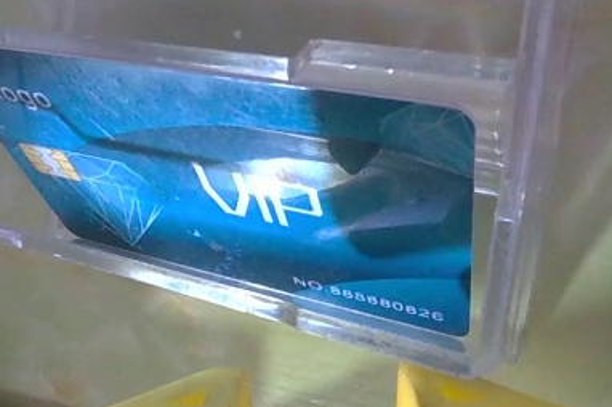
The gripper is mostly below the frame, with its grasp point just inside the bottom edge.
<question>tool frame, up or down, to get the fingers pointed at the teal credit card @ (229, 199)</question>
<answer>up</answer>
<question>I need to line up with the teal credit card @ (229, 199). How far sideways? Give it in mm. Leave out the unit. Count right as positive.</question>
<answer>-15</answer>
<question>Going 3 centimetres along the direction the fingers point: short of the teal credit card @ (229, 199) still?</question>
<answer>no</answer>
